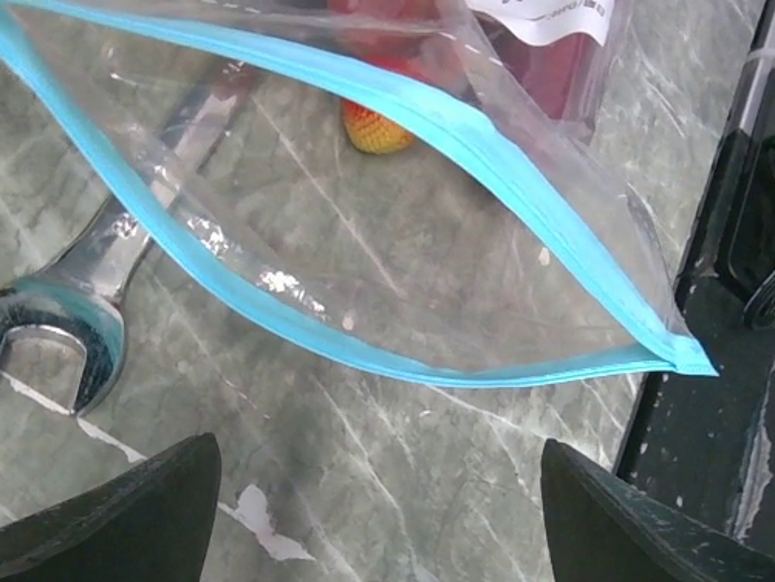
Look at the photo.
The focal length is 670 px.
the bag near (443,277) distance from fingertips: 148 mm
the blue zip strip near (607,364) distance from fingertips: 83 mm
